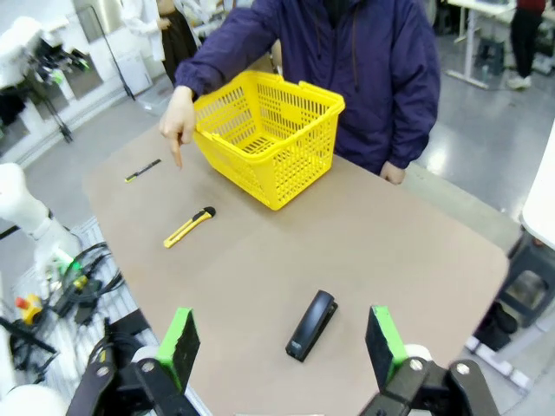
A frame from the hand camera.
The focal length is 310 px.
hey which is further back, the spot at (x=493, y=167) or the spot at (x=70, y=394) spot at (x=493, y=167)
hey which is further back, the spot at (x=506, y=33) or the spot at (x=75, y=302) spot at (x=506, y=33)
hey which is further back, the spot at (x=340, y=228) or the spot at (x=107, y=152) spot at (x=107, y=152)
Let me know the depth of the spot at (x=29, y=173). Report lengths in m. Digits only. 3.21
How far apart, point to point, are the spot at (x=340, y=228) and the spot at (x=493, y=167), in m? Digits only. 1.88
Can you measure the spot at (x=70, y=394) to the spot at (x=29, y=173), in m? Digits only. 3.91
